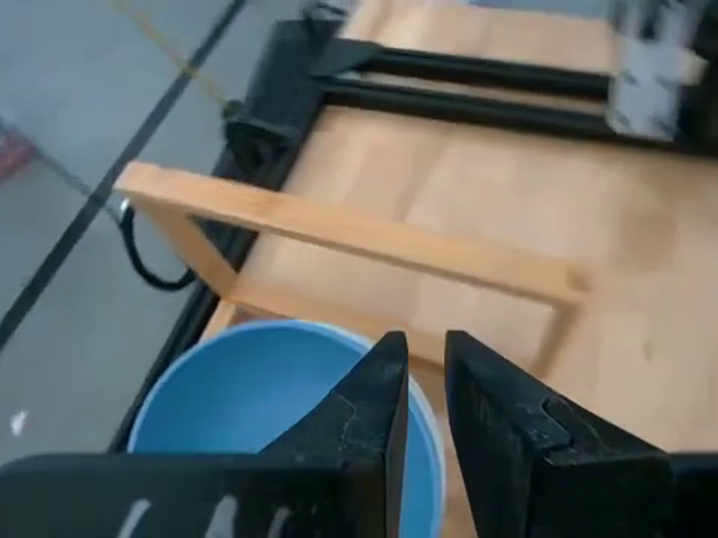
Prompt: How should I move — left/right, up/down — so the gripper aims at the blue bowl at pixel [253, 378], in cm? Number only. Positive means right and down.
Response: -8.2, 8.5

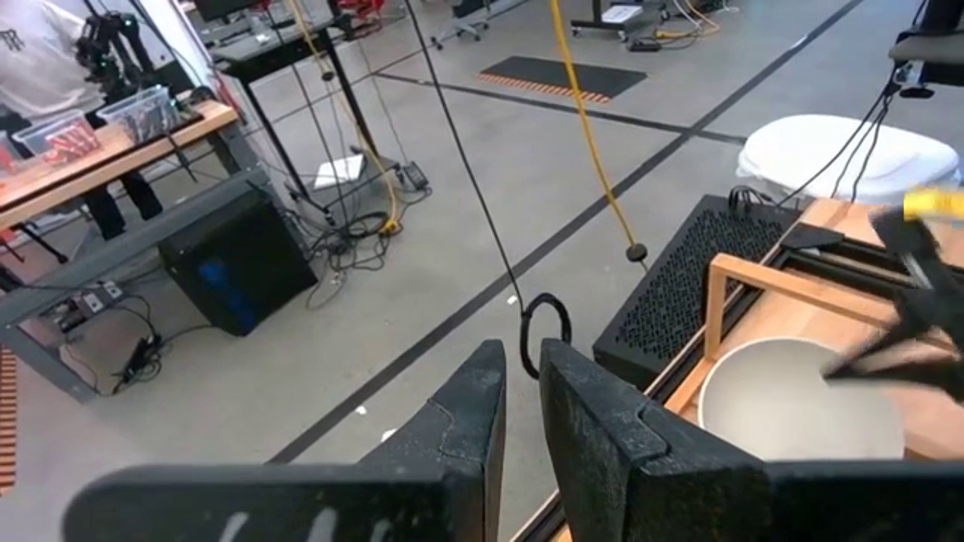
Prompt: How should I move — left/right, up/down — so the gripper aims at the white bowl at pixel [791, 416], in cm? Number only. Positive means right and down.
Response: 26.8, 21.6

